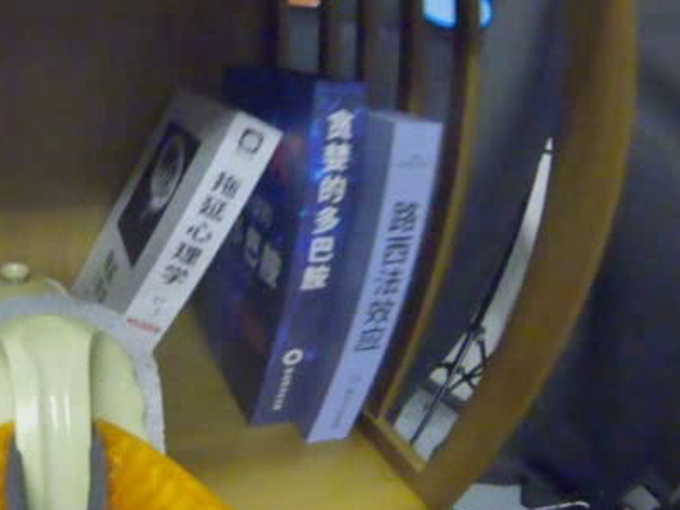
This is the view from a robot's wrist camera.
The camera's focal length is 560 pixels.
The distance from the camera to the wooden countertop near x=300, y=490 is 13 inches.
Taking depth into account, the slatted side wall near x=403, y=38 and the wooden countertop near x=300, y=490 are 13 inches apart.
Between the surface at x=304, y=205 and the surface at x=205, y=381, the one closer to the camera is the surface at x=304, y=205.
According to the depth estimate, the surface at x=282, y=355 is 14 inches from the camera.
